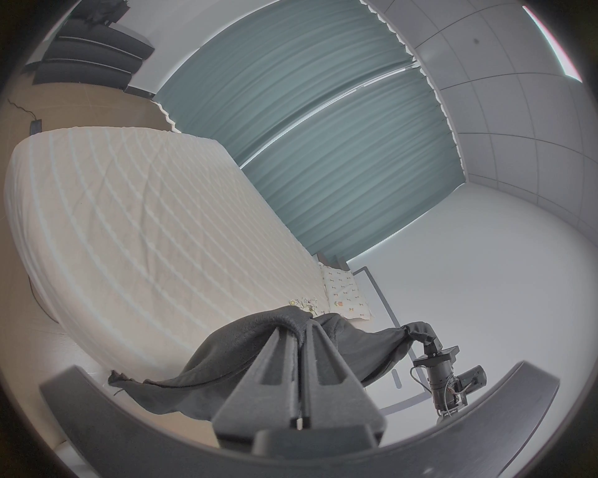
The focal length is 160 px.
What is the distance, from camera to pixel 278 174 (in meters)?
1.70

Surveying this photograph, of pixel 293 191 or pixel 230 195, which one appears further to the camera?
pixel 293 191

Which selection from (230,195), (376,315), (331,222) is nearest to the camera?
(230,195)

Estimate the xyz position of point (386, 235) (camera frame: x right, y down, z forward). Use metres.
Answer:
(1.191, -0.054, 2.022)

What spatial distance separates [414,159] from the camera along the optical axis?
1.59 meters

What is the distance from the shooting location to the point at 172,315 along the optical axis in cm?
31.2

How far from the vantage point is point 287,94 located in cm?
131.3

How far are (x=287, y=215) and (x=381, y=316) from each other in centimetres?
146.1

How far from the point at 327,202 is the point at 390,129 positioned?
1.14 meters

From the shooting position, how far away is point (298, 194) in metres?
1.80

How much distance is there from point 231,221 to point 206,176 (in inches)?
11.84

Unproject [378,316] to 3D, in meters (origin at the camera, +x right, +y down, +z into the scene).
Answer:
(0.721, 0.702, 1.288)

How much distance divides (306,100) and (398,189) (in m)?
1.47

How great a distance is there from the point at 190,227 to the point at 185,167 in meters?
0.37

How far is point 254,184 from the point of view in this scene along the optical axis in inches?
68.78

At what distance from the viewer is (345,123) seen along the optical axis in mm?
1453

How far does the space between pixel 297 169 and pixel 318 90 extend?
0.89 meters

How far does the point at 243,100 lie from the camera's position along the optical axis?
4.340ft

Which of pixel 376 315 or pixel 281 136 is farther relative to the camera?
pixel 281 136

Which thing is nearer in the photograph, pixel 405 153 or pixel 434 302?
pixel 434 302

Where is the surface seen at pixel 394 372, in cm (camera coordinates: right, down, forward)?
(68.6, 95.4, 83.6)

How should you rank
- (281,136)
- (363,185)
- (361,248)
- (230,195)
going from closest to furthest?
(230,195) < (281,136) < (363,185) < (361,248)

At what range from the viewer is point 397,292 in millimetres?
1368
